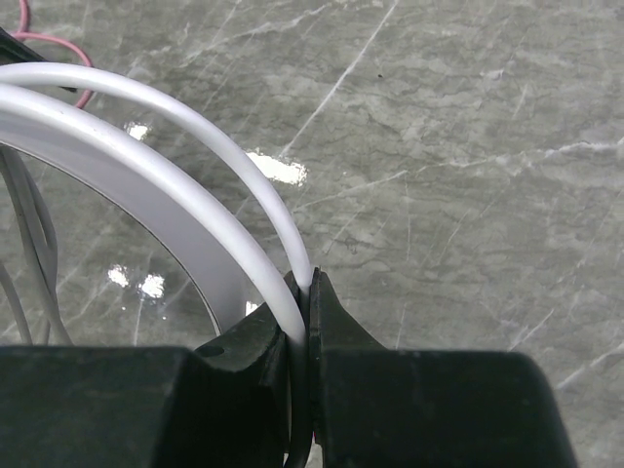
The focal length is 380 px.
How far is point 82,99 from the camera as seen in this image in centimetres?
31.3

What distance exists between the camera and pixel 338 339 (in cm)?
8.2

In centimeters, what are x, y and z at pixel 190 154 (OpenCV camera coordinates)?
(-10.4, -6.2, 30.9)

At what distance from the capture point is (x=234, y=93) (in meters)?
0.307

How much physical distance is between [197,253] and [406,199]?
209 mm

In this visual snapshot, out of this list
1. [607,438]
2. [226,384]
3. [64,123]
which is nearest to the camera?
[226,384]

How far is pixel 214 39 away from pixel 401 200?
0.651 ft

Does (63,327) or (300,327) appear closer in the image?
(300,327)

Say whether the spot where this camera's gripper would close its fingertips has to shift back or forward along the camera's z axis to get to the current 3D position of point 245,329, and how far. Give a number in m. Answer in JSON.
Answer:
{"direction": "back", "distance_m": 0.060}

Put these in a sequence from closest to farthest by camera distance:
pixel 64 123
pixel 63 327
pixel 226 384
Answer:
pixel 226 384 → pixel 64 123 → pixel 63 327

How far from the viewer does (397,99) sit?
297 millimetres

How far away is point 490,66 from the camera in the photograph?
291 millimetres

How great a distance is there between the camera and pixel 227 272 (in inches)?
4.72

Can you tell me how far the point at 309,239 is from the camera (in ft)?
0.986

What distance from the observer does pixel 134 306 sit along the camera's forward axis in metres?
0.311

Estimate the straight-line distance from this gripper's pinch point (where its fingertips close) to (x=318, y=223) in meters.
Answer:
0.153

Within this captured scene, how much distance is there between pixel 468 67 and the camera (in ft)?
0.960

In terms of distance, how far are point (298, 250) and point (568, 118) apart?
0.272 meters

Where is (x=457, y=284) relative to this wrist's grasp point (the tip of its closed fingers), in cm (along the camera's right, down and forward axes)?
(11.1, 2.1, 14.1)

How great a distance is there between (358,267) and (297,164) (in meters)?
0.094

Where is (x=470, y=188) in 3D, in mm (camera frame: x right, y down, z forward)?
(115, -33, 291)

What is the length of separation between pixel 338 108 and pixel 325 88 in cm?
2.0

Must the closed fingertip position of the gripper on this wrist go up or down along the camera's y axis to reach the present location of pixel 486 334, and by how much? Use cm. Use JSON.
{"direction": "down", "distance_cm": 5.9}

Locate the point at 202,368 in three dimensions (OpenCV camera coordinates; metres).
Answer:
(-0.012, 0.014, 0.038)

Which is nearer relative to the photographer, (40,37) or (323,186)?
(323,186)

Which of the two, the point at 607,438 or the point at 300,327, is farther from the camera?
the point at 607,438

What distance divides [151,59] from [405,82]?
20.7 centimetres
